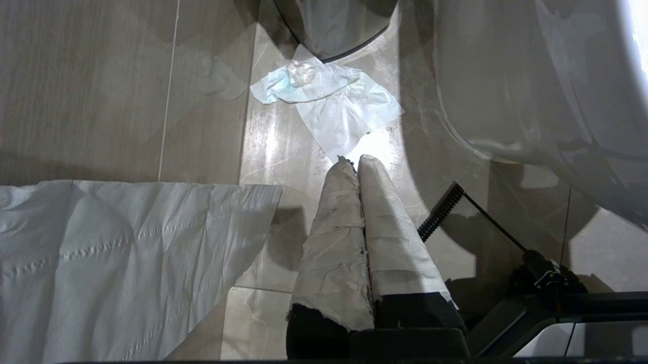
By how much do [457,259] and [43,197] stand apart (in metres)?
0.64

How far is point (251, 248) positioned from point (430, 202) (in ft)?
1.25

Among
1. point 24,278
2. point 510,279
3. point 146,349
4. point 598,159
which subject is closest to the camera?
point 24,278

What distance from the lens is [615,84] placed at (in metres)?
0.20

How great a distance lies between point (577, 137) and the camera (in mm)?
257

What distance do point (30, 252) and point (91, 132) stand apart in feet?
0.63

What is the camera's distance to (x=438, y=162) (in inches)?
24.44

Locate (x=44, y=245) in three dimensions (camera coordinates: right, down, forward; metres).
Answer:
(-0.081, 0.017, 0.095)

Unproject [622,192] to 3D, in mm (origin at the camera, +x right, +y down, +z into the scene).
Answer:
(231, 3, 246)

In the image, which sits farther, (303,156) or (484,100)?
(303,156)

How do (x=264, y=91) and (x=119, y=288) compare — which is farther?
(x=264, y=91)

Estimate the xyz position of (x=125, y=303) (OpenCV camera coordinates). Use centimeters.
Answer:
(-8.6, 5.0, 14.3)

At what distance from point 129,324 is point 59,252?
63 mm

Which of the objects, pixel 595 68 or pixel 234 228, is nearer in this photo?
pixel 595 68

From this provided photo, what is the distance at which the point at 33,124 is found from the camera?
0.657 feet

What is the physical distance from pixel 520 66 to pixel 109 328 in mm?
416

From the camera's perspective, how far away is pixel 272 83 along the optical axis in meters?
0.62

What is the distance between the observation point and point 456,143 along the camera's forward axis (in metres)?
0.62

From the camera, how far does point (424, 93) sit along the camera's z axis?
0.62m

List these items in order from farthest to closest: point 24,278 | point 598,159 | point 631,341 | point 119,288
point 631,341
point 598,159
point 119,288
point 24,278

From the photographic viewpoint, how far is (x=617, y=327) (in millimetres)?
358

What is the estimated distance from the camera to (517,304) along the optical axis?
409mm

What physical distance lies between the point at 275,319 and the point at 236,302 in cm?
8.2
